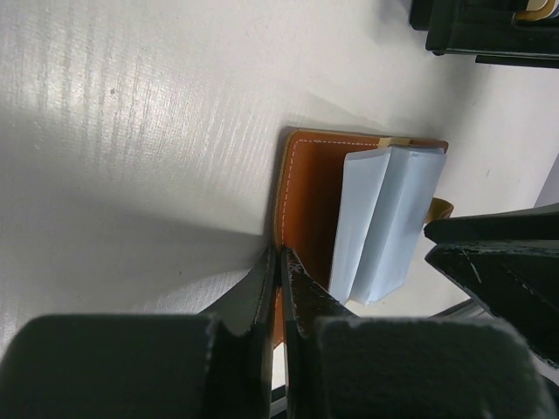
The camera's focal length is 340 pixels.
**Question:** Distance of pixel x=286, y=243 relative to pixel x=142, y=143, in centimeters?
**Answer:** approx 7.6 cm

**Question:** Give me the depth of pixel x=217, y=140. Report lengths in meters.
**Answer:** The depth is 0.111 m.

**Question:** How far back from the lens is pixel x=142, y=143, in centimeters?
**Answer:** The depth is 9.5 cm.

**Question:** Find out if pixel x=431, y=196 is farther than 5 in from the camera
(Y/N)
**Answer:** Y.

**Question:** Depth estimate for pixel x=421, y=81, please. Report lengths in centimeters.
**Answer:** Pixel x=421, y=81 sits about 18.6 cm away.

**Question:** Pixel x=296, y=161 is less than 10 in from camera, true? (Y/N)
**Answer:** Y.

